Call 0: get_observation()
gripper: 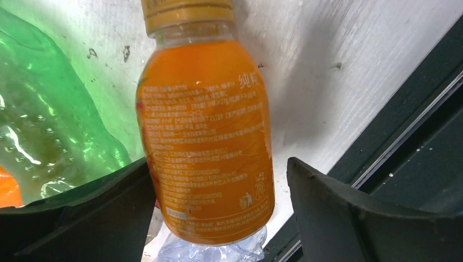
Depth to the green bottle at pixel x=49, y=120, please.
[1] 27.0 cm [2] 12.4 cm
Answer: [2] 12.4 cm
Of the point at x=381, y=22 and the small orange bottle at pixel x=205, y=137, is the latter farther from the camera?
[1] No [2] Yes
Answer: [1] No
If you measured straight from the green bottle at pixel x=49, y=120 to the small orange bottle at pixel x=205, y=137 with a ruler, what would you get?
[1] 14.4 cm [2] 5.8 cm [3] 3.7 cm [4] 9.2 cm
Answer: [4] 9.2 cm
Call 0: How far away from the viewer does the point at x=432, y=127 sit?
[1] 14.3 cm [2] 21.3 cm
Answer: [1] 14.3 cm
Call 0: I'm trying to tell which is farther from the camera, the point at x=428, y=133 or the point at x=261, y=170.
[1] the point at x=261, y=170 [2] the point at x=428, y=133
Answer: [2] the point at x=428, y=133
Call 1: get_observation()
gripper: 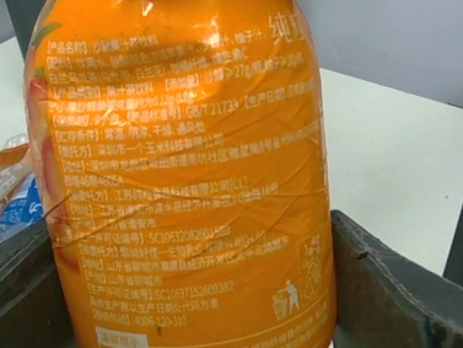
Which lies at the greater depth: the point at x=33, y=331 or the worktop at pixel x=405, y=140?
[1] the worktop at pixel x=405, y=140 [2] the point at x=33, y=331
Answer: [1] the worktop at pixel x=405, y=140
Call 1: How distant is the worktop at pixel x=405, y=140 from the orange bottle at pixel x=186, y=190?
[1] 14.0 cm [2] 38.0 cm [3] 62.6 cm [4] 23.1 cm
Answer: [3] 62.6 cm
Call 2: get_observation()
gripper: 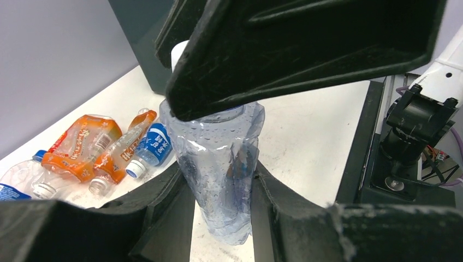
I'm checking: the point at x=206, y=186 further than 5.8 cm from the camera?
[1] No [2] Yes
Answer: [2] Yes
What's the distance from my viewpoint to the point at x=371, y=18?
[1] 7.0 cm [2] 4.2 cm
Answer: [1] 7.0 cm
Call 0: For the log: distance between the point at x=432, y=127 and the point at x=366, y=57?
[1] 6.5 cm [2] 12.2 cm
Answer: [1] 6.5 cm
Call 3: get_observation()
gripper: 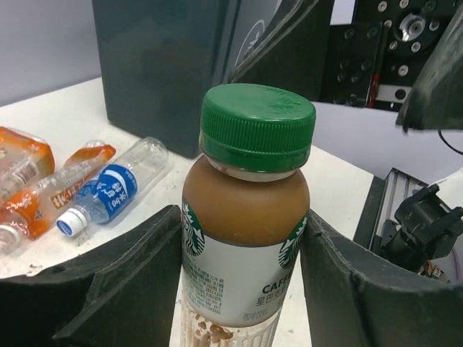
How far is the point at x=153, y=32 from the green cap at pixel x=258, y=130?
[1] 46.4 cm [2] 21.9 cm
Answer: [1] 46.4 cm
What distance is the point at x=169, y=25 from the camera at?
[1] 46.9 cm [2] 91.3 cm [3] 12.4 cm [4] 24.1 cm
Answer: [1] 46.9 cm
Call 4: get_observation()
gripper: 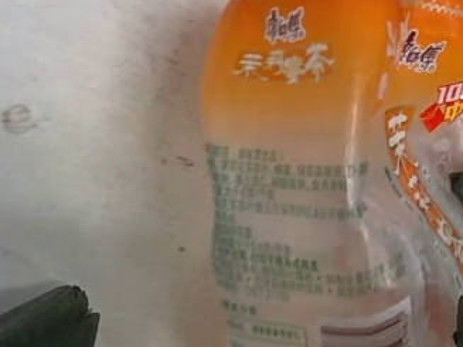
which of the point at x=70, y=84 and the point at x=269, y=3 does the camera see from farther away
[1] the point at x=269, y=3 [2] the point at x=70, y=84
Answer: [2] the point at x=70, y=84
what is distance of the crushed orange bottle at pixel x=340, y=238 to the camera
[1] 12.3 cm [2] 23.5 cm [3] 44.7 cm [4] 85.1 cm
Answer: [1] 12.3 cm
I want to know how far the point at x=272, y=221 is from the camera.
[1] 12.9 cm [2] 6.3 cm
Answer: [1] 12.9 cm
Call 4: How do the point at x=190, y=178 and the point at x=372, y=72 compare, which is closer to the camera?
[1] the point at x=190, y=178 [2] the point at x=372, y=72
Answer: [2] the point at x=372, y=72
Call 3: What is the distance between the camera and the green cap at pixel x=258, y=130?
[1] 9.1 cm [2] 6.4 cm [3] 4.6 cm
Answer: [1] 9.1 cm
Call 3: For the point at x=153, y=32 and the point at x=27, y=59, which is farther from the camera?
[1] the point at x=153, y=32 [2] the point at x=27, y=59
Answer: [2] the point at x=27, y=59
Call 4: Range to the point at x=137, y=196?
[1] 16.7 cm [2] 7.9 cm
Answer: [1] 16.7 cm
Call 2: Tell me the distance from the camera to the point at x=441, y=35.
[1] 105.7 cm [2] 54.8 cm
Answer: [2] 54.8 cm
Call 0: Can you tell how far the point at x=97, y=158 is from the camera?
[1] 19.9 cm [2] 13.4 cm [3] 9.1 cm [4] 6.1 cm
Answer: [2] 13.4 cm
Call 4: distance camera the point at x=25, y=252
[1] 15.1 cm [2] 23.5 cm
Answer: [1] 15.1 cm
